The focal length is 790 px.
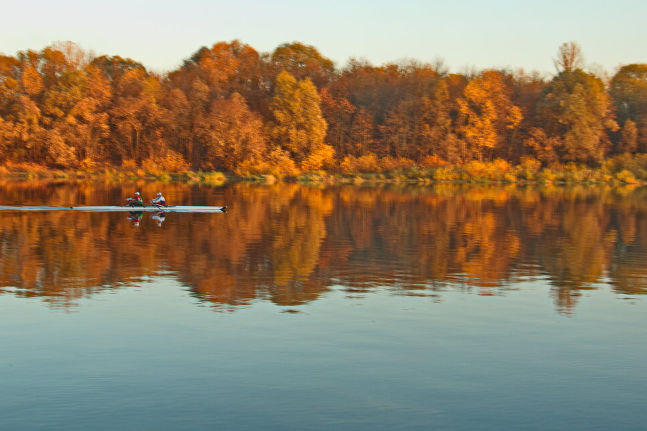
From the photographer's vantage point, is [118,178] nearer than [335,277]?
No

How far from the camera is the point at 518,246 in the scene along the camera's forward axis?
27.0 metres

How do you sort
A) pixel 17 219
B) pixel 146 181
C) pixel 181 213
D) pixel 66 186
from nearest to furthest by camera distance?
pixel 17 219, pixel 181 213, pixel 66 186, pixel 146 181

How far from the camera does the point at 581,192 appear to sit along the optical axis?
67.1 meters

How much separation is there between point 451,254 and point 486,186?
171 ft

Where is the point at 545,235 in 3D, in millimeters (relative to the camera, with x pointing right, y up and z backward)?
(8613, -765, -30627)

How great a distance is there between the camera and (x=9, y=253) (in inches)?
887

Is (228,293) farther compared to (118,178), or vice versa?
(118,178)

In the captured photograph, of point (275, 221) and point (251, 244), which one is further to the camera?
point (275, 221)

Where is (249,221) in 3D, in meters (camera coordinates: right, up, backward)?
(-3.24, -0.25, -34.37)

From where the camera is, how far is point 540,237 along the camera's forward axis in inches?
1177

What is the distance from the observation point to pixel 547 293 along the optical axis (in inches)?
709

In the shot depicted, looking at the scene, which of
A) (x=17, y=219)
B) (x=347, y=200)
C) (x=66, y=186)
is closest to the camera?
(x=17, y=219)

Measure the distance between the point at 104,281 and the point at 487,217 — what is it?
2369cm

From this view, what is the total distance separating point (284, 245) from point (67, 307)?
1117 cm

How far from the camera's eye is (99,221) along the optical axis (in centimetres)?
3327

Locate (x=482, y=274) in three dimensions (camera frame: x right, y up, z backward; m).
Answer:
(4.15, -1.53, -20.60)

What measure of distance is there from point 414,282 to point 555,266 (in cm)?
554

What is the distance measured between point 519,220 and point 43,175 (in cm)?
5647

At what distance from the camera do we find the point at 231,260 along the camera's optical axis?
72.3 feet

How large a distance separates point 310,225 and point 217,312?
17.9 meters

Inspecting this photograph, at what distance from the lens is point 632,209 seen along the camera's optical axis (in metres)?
46.0

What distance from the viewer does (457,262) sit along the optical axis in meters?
22.8
